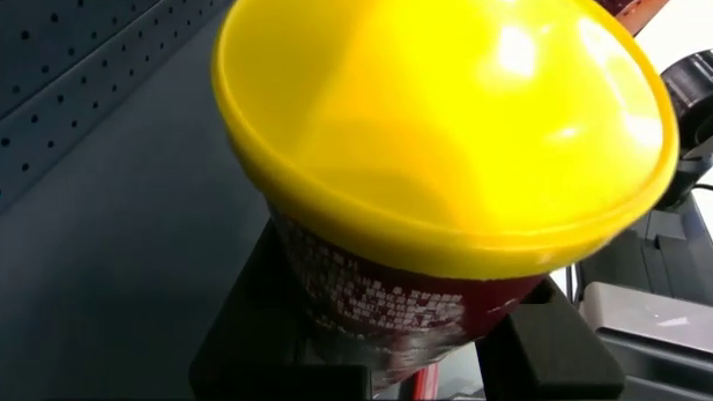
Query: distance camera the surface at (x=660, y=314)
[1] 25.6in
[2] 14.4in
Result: 2
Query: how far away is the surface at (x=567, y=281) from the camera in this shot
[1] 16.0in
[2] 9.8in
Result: 1
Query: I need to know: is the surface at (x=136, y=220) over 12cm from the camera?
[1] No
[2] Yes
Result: 2
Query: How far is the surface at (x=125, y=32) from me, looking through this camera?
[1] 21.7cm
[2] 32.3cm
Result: 2
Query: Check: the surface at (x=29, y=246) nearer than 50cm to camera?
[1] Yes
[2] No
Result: 1
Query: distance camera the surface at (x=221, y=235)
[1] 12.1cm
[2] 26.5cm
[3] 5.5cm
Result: 2
